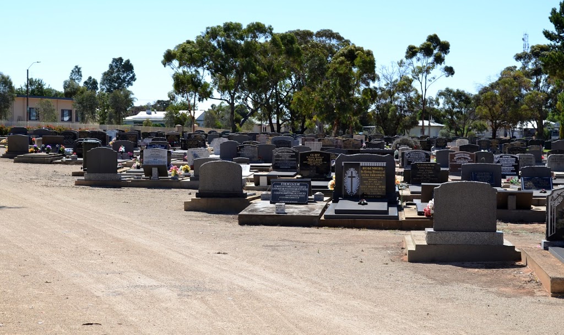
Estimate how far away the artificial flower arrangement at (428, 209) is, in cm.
1293.8
